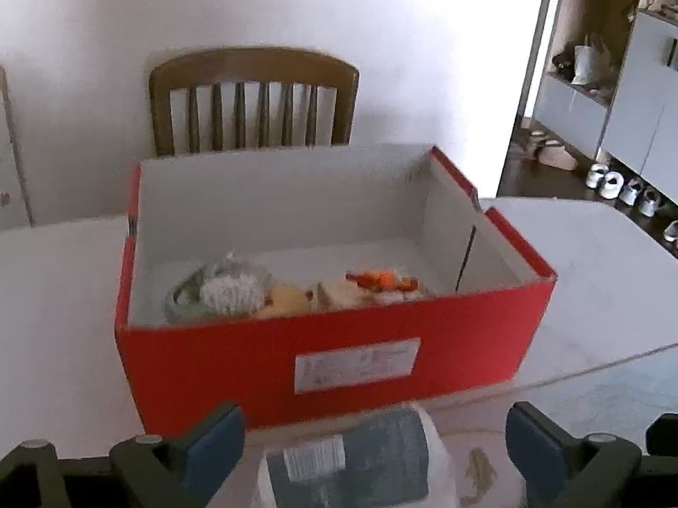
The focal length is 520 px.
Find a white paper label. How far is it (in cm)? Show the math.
Pixel: (367, 363)
Edges: (294, 375), (416, 357)
Apparent size = sqrt((416 - 294)^2 + (375 - 357)^2) = 123 px
True size: about 8.0 cm
Depth = focal length * true size / apparent size = 520 * 8.0 / 123 = 33.8 cm
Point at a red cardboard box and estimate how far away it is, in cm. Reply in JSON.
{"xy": [317, 213], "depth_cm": 49.1}
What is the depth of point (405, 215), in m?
0.525
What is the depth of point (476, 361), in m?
0.369
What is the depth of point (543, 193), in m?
2.449
